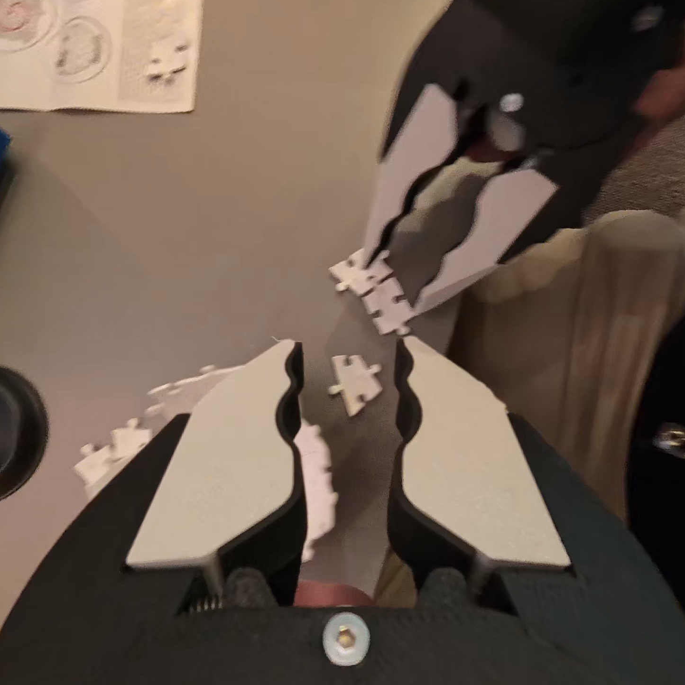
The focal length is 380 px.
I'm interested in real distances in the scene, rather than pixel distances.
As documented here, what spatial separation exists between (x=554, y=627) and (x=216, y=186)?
11.74 inches

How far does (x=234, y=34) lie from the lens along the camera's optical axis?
0.991 feet

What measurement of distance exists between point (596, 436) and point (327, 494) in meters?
0.194

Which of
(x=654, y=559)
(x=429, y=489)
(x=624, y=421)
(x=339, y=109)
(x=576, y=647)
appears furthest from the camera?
(x=339, y=109)

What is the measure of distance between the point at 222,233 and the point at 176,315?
65 millimetres

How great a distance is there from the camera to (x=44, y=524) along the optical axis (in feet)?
0.781

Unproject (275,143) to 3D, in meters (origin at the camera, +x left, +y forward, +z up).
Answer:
(0.048, 0.285, 0.139)

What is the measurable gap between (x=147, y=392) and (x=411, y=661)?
0.824ft

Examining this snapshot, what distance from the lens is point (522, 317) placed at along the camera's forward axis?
0.298 m

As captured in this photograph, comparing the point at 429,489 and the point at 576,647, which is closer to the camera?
the point at 576,647

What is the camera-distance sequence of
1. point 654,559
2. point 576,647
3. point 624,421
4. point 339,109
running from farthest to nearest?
point 339,109 → point 624,421 → point 654,559 → point 576,647

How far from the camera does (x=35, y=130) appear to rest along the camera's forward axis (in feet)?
0.957

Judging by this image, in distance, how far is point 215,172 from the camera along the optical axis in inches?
11.10

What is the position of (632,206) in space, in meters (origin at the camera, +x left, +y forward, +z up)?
(-0.751, 1.015, 0.346)

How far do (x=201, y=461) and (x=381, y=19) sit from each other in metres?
0.347

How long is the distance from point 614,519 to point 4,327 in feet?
1.130

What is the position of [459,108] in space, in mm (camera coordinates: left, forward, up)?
(-51, 175, 101)

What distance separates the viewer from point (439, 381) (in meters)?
0.102

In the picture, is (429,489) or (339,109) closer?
(429,489)

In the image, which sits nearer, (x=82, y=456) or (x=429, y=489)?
(x=429, y=489)

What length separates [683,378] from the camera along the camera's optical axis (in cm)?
21.5

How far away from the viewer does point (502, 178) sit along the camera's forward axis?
17.4 centimetres

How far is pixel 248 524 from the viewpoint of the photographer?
6.5cm
